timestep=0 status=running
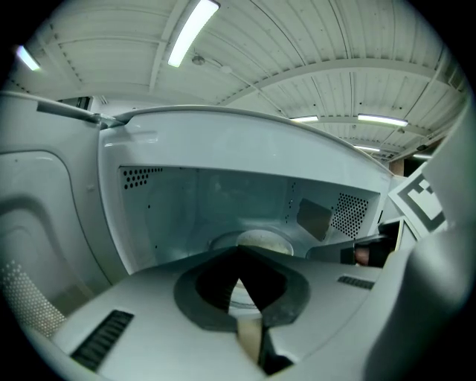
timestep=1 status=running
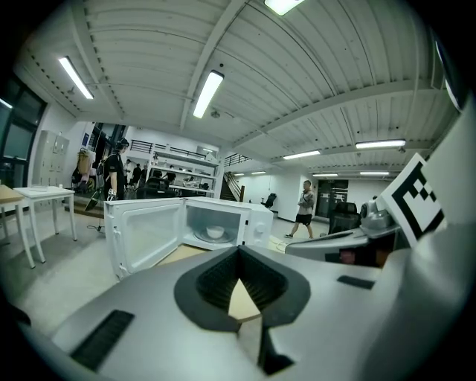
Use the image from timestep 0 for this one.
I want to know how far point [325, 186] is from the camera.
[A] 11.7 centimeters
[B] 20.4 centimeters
[B] 20.4 centimeters
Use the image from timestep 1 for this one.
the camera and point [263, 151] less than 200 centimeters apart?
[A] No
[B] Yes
[A] No
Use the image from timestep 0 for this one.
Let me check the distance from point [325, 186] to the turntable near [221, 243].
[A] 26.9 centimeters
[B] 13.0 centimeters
[A] 26.9 centimeters
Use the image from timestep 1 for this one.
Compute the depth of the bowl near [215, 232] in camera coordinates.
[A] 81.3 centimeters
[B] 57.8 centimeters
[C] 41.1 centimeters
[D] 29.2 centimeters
[B] 57.8 centimeters
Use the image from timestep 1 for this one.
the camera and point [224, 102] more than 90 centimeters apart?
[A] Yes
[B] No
[A] Yes
